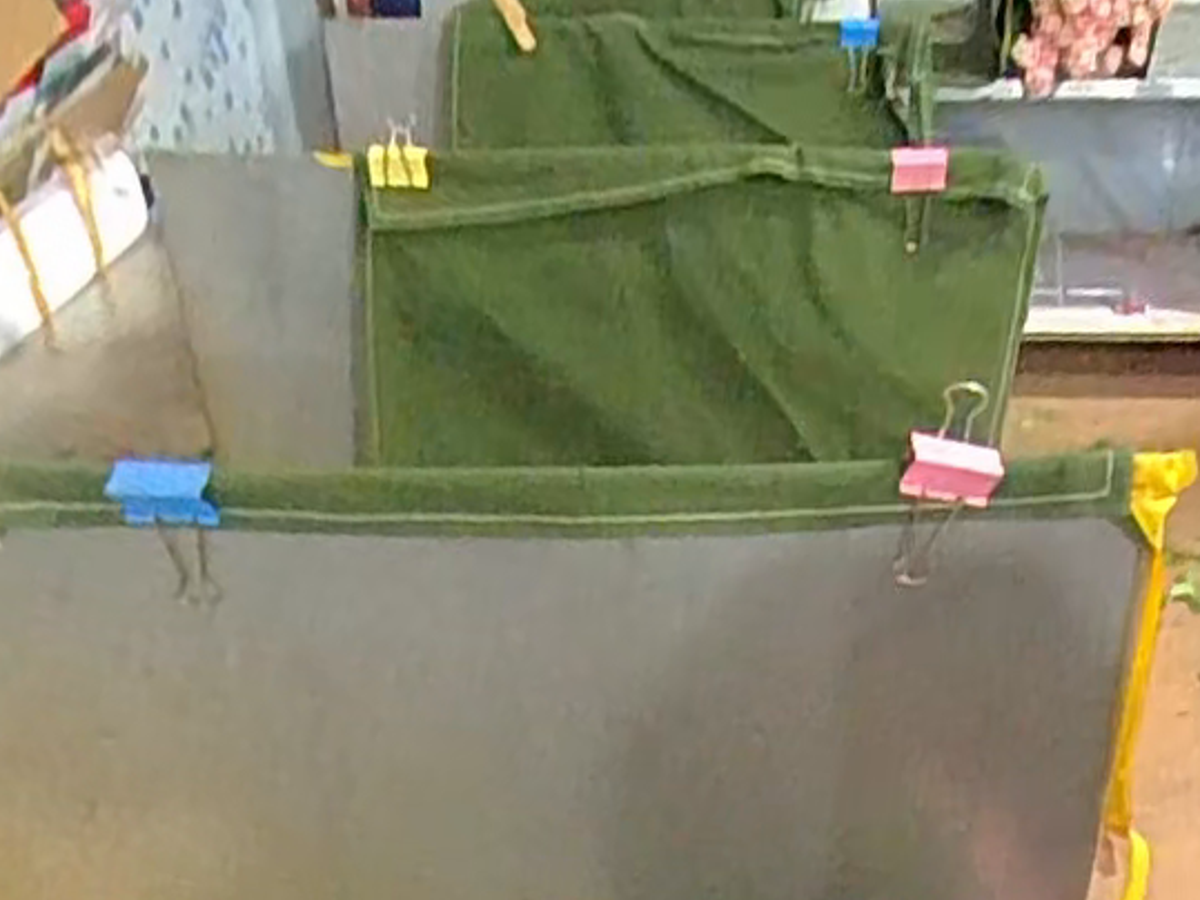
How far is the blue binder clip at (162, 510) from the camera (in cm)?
49.3
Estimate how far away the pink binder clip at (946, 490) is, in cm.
49.7
